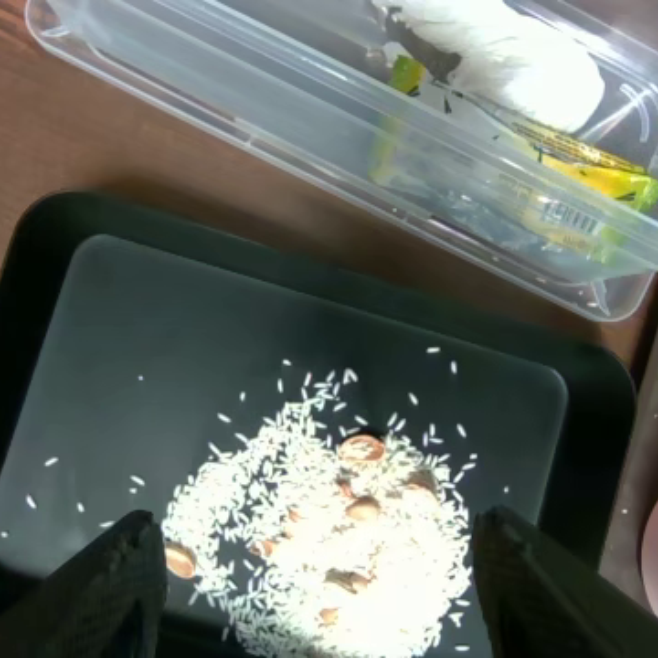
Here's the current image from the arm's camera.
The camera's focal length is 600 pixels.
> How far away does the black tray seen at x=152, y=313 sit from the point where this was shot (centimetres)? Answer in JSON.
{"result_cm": 27.9}
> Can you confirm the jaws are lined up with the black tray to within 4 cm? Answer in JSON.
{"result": false}
